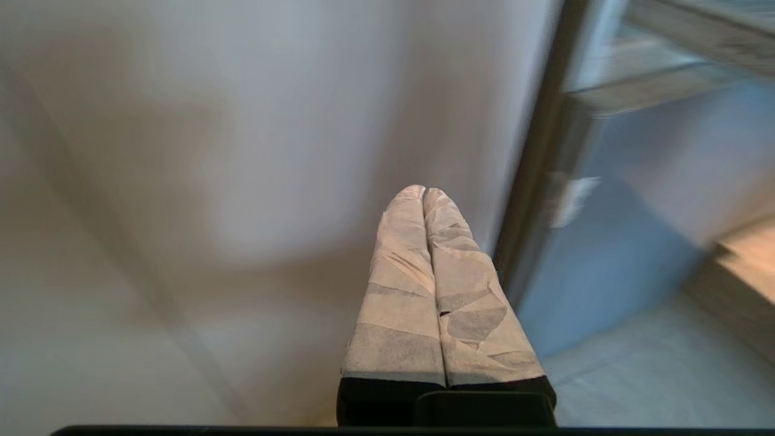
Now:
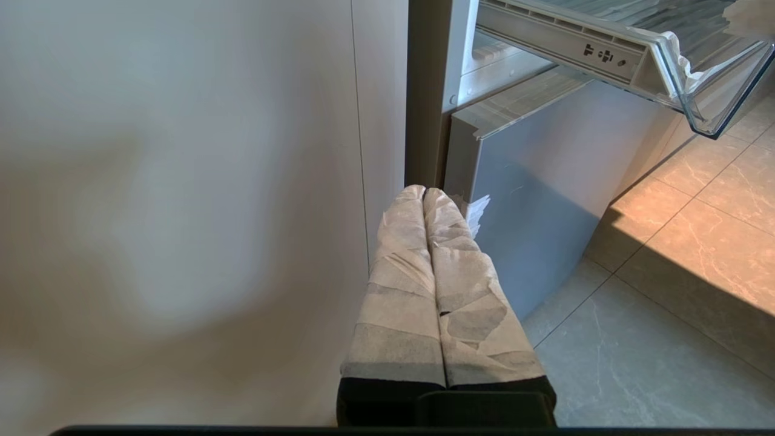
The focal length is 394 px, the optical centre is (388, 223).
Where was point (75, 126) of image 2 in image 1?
[174, 93]
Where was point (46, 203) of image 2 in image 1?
[143, 162]
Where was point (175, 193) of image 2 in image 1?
[247, 162]
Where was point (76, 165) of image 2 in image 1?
[170, 129]
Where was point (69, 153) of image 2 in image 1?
[167, 118]
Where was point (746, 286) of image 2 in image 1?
out of view
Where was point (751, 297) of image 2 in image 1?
out of view
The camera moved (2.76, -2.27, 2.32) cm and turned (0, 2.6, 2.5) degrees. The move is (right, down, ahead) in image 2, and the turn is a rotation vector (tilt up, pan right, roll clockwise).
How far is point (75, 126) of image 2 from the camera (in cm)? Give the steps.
Match in image 1: (174, 93)
Lens distortion: small
Corrected for the turn = (174, 93) rotated by (0, -2.6, -2.5) degrees = (145, 100)
Shift in x = 145 - 75 = 70 px
Pixels from centre = 145 - 388 = -243 px
Depth = (focal length · move right - pixels from centre · move ahead) / shift = (394 · 2.76 - (-243) · 2.32) / 70 = (1087.44 - (-563.76)) / 70 = 1651.2 / 70 = 23.6 cm
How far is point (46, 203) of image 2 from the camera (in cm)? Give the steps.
Match in image 1: (143, 162)
Lens distortion: small
Corrected for the turn = (143, 162) rotated by (0, -2.6, -2.5) degrees = (115, 172)
Shift in x = 115 - 46 = 69 px
Pixels from centre = 115 - 388 = -273 px
Depth = (focal length · move right - pixels from centre · move ahead) / shift = (394 · 2.76 - (-273) · 2.32) / 69 = (1087.44 - (-633.36)) / 69 = 1720.8 / 69 = 24.9 cm
